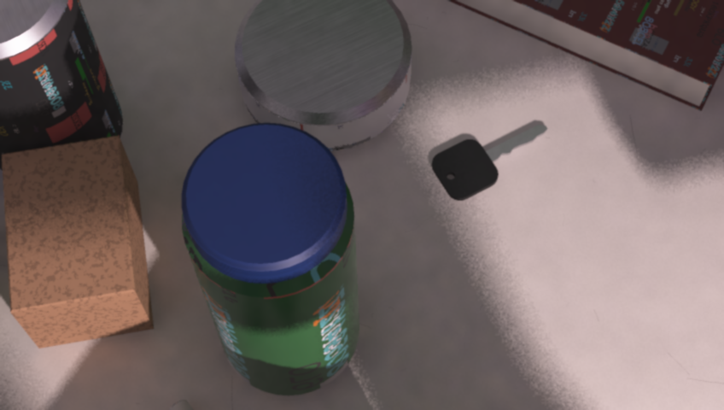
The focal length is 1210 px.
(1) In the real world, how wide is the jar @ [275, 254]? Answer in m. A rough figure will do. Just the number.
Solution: 0.06
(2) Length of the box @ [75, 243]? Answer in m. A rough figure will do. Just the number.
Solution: 0.09
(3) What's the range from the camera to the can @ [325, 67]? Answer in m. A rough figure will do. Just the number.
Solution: 0.57
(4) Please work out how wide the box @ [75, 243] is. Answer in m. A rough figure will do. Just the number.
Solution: 0.06
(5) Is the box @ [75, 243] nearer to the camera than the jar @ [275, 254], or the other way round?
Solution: jar
